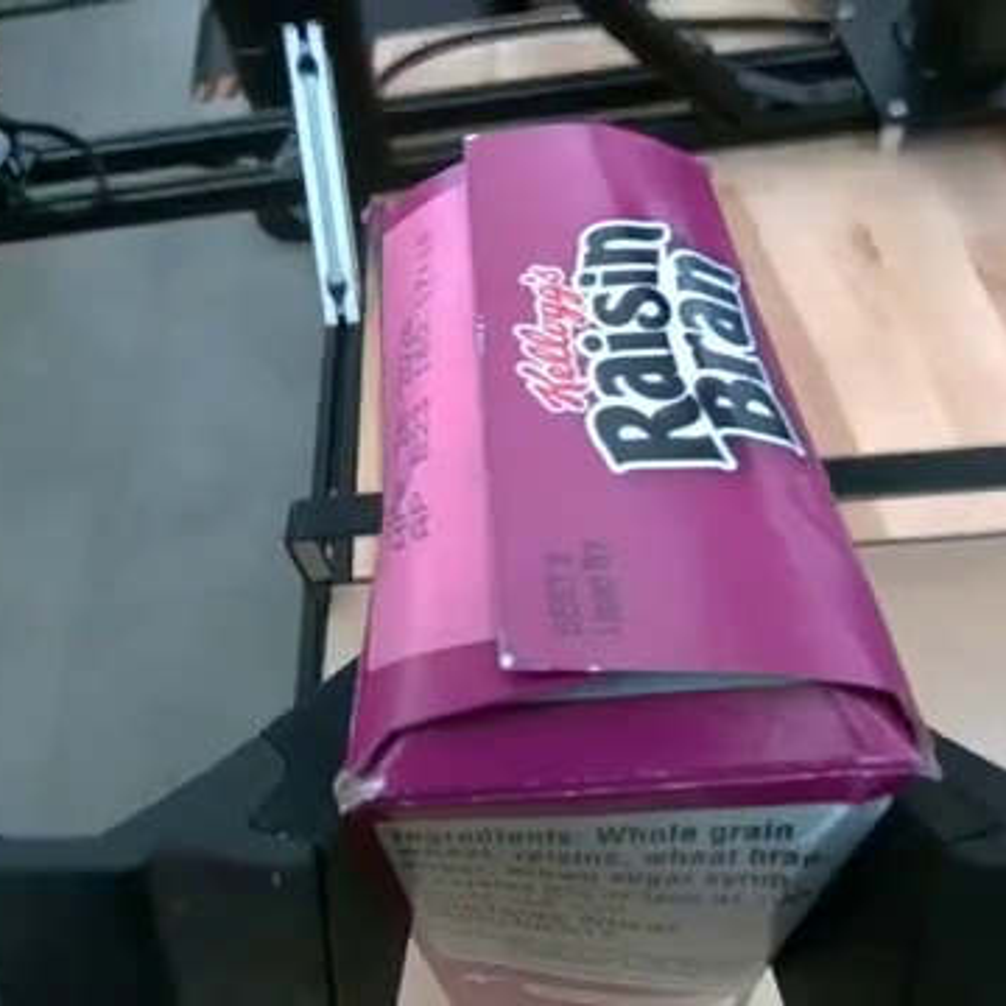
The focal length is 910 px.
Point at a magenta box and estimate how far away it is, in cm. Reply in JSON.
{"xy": [635, 741], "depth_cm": 6.4}
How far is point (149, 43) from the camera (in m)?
2.43
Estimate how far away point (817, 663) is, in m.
0.07
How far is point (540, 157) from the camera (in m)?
0.10
